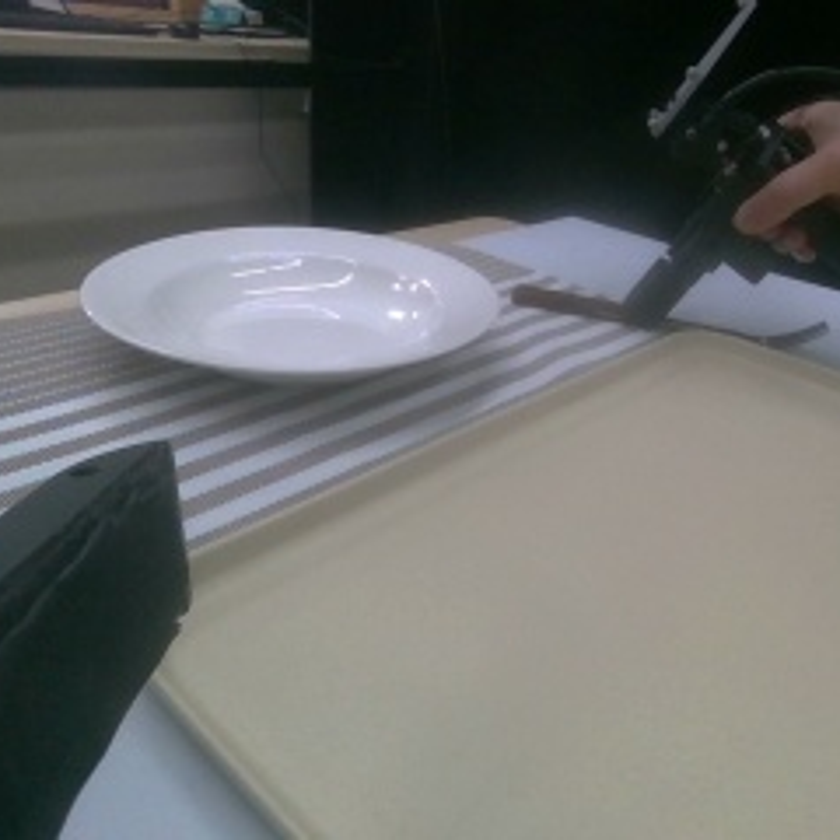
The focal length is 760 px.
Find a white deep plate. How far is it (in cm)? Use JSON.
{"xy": [278, 306], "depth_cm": 44.6}
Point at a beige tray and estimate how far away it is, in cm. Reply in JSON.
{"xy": [565, 638], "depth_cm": 23.9}
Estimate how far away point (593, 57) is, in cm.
108.1
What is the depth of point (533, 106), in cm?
123.2
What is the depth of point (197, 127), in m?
1.628
